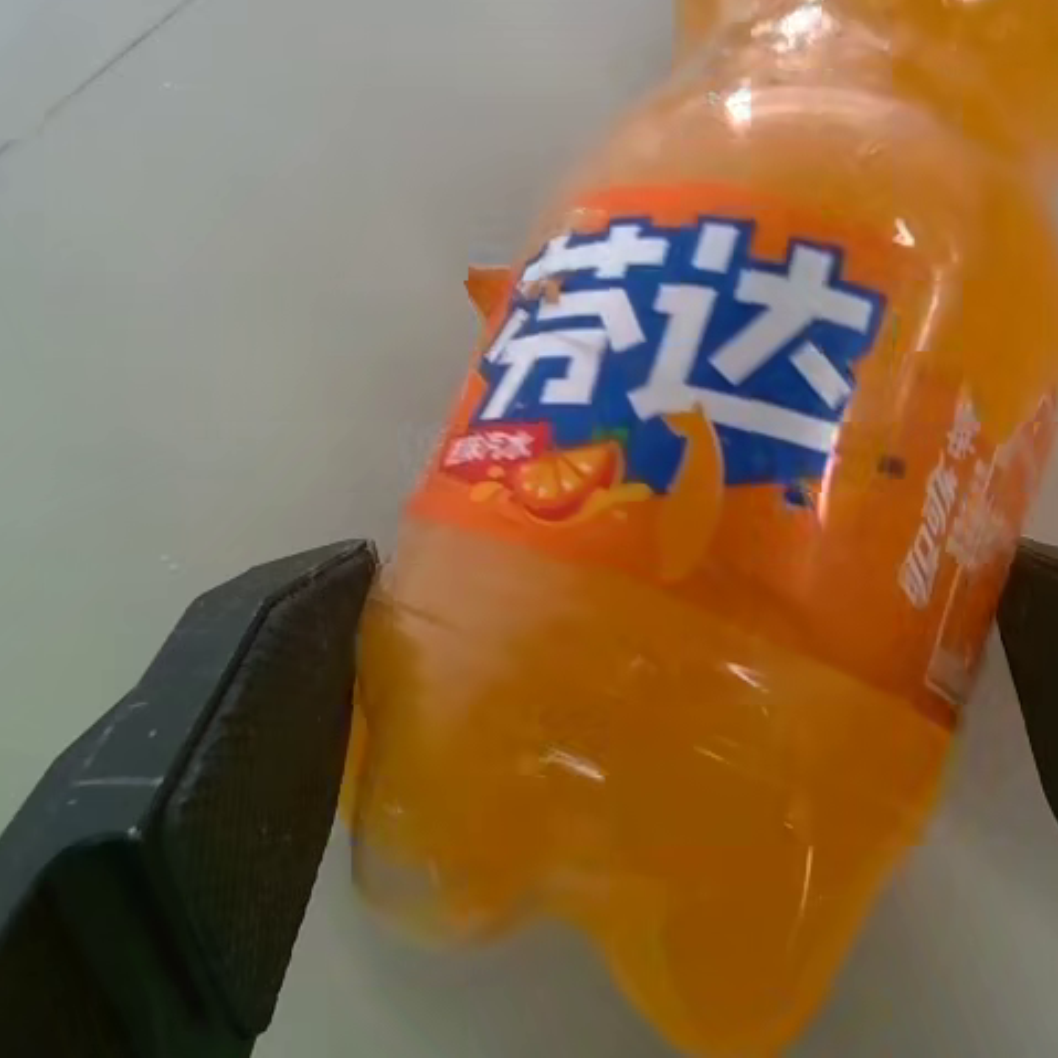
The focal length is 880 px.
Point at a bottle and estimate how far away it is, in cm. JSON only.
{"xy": [681, 615], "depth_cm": 7.5}
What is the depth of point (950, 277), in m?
0.080
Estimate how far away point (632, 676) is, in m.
0.075
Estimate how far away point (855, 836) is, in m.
0.075
